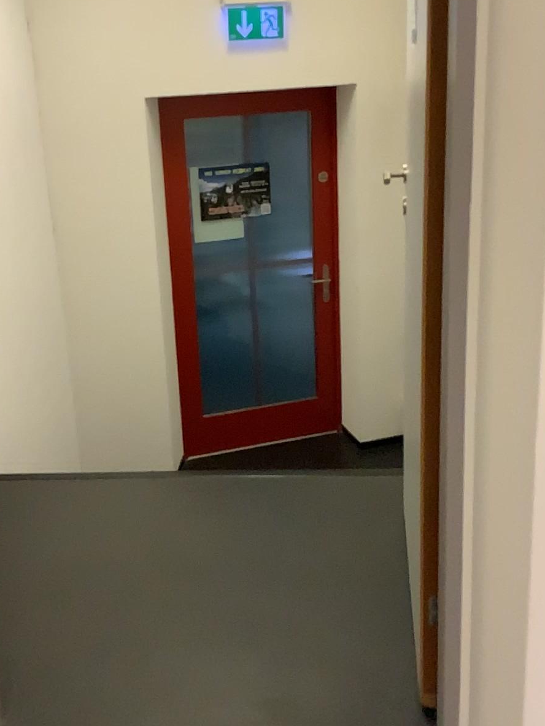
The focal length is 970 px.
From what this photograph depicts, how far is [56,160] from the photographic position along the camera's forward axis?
467 cm

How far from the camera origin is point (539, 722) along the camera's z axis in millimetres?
1336

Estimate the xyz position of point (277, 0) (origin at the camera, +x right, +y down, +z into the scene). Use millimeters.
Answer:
(23, -1812, 4796)

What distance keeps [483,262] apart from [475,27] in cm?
36

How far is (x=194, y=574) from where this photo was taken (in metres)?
2.65

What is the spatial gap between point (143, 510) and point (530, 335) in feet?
6.49

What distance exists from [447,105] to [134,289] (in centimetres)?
339

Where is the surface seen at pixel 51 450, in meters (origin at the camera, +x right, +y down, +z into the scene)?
(-1.01, 0.40, 4.47)

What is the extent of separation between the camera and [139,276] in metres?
4.89

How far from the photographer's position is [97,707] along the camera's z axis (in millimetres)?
2136

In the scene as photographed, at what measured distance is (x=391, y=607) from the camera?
8.11ft

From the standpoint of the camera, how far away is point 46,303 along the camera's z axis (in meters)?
4.56

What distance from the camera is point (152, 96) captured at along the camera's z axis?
4707mm

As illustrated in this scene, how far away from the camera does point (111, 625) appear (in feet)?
7.98

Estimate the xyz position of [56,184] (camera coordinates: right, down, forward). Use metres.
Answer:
(-1.05, -0.87, 4.71)
